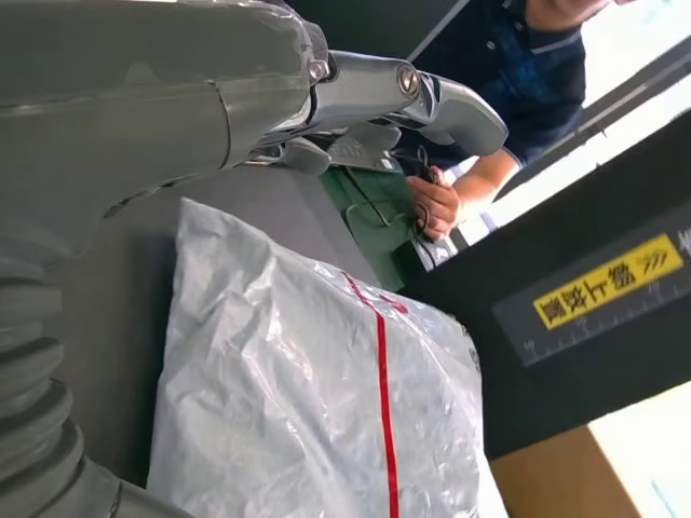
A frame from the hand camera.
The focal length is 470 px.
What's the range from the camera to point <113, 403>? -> 19.7 cm
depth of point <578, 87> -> 104.9 cm
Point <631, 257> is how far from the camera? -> 28.7 cm
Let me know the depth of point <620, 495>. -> 40.7 cm
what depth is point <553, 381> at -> 32.0 cm
